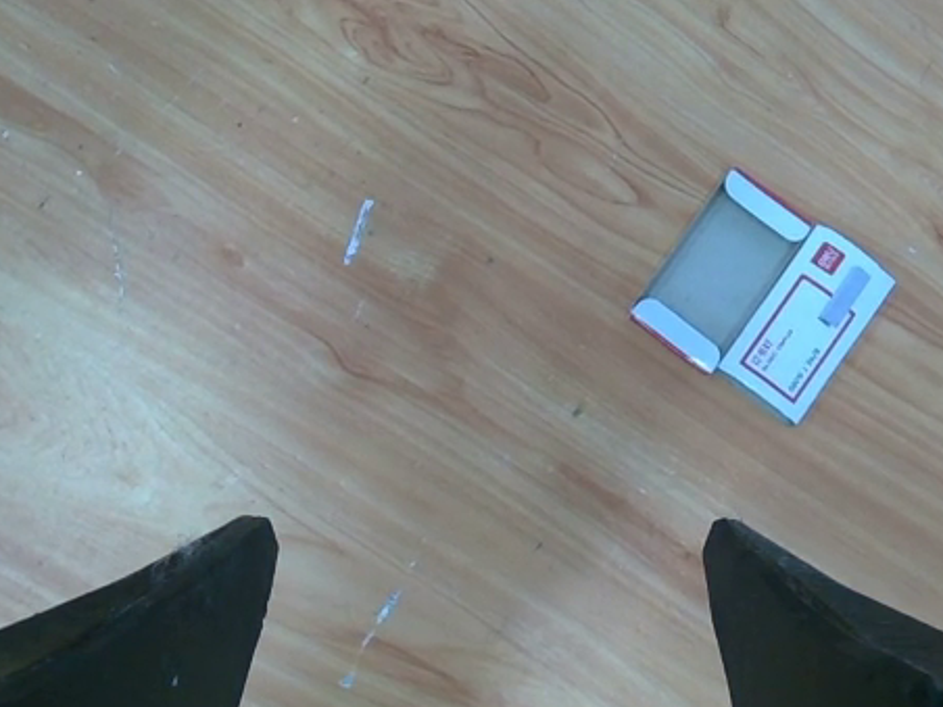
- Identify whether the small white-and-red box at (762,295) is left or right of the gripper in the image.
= right
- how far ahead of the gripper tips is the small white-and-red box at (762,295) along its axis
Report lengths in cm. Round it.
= 16
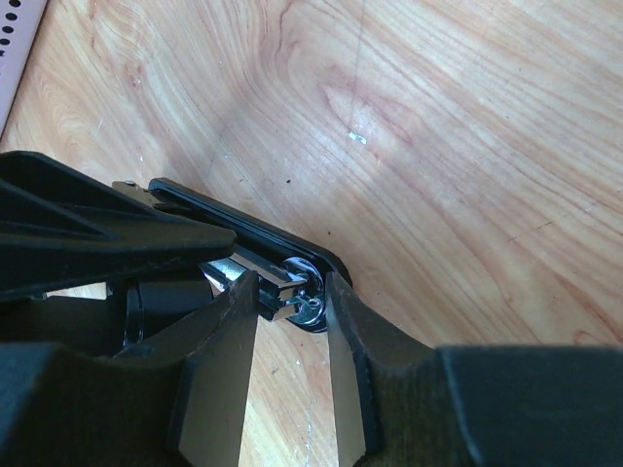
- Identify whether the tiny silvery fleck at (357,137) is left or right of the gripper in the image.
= right
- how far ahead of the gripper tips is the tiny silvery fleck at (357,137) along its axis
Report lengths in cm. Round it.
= 4
